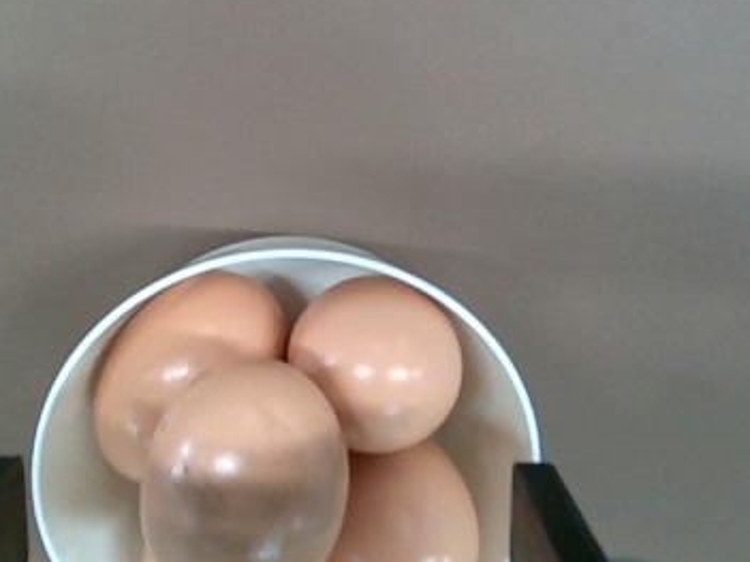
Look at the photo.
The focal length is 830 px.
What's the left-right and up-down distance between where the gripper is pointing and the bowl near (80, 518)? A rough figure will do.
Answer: Left: 51 mm / down: 30 mm
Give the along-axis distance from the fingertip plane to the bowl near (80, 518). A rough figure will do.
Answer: 40 mm
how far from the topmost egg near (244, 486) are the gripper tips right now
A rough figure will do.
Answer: 6 mm
